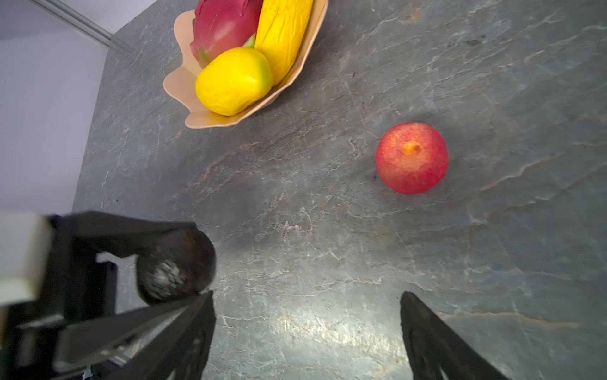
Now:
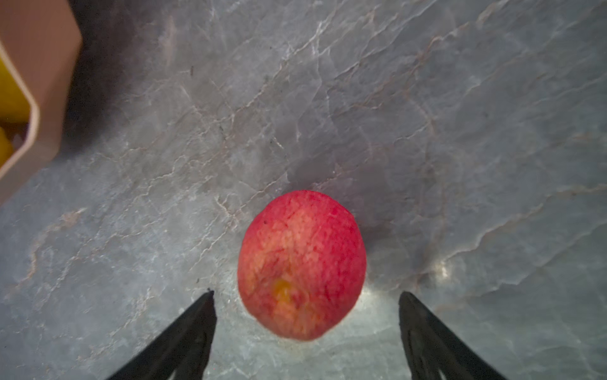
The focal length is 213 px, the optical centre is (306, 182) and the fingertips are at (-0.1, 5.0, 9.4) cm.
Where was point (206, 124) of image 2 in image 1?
[354, 100]
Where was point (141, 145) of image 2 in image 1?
[309, 109]
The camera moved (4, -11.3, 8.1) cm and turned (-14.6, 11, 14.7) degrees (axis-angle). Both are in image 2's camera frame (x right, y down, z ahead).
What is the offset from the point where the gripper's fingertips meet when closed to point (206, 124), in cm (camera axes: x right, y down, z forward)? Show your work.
Same point in image 1: (354, 100)
Lens distortion: small, but non-square pixels can throw off triangulation
Estimated depth ~ 12.8 cm
Right of the camera ~ -6.1 cm
Down from the camera ~ -3.2 cm
From the fingertips = (right, down, depth) - fingertips = (-6.1, -3.2, 12.8) - (-0.1, 5.0, 9.4) = (-6.0, -8.2, 3.4) cm
Would the fingertips close on that exact spot? no
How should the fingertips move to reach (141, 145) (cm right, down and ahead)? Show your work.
Same point in image 1: (309, 109)
Lens distortion: small, but non-square pixels can throw off triangulation
Estimated depth ~ 14.4 cm
Right of the camera ~ -11.2 cm
Down from the camera ~ -2.3 cm
From the fingertips = (right, down, depth) - fingertips = (-11.2, -2.3, 14.4) - (-0.1, 5.0, 9.4) = (-11.1, -7.3, 5.0) cm
Would the fingertips close on that exact spot? no
